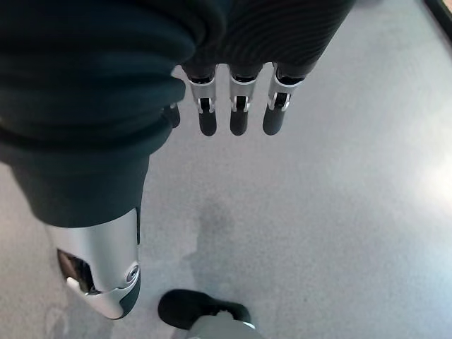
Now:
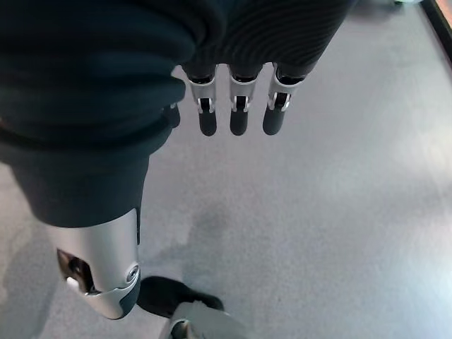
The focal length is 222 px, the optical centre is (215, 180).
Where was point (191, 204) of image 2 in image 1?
[205, 211]
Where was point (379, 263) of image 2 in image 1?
[402, 252]
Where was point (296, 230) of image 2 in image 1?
[314, 227]
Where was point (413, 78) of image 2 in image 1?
[414, 59]
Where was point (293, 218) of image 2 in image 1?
[309, 215]
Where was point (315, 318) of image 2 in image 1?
[343, 316]
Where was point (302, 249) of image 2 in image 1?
[322, 246]
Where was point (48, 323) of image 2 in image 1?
out of view
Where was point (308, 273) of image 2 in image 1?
[332, 270]
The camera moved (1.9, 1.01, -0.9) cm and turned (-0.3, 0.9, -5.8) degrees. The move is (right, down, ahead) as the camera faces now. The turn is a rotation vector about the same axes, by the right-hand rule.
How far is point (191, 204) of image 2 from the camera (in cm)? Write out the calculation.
Same point in image 1: (205, 211)
Lens distortion: small
With the camera's turn undone = (205, 211) rotated by (0.3, -0.9, 5.8) degrees = (198, 209)
Parallax in x = 198 - 191 = 7 px, too small to triangulate
Depth by eye: about 59.1 cm
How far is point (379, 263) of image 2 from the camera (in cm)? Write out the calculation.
Same point in image 1: (402, 252)
Lens distortion: small
With the camera's turn undone = (402, 252) rotated by (0.3, -0.9, 5.8) degrees = (388, 268)
Parallax in x = 388 - 379 = 9 px, too small to triangulate
Depth by eye: about 60.0 cm
